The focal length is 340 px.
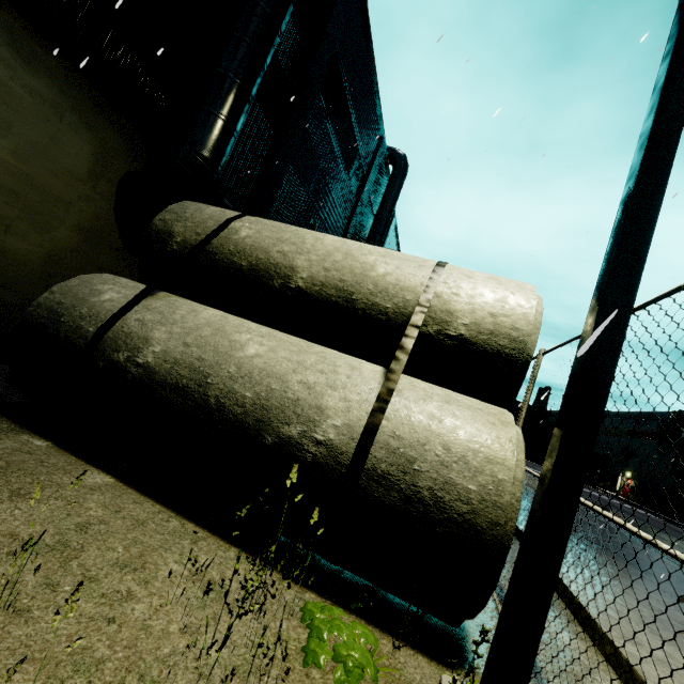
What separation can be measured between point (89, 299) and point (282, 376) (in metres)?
2.68

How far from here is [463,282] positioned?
4137mm

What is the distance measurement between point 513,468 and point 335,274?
2.89 metres

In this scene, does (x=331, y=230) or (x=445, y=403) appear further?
(x=331, y=230)

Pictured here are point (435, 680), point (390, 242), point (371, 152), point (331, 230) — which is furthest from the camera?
point (390, 242)

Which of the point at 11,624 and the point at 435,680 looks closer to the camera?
the point at 11,624

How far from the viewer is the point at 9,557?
2.04 metres

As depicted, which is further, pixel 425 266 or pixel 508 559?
pixel 508 559

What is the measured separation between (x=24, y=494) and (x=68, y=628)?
4.65 ft

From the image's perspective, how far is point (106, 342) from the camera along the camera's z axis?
371 cm

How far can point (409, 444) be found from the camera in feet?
9.47

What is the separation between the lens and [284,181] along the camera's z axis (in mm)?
11852

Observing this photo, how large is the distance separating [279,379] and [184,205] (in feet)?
12.6

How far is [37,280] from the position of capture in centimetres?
593

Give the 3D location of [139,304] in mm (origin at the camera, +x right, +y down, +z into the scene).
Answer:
(-2420, -453, 4086)

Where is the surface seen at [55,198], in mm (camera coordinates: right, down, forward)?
(-4857, -2433, 5789)

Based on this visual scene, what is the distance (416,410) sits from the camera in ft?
10.2

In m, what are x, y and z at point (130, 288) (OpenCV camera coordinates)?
(-2.74, -0.70, 4.44)

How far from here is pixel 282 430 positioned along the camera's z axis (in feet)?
10.1

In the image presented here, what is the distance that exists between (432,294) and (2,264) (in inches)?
260

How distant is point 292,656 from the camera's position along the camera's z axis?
82.2 inches

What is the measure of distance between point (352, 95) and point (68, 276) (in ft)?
44.1

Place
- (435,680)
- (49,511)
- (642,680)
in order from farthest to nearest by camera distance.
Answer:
(642,680) → (49,511) → (435,680)
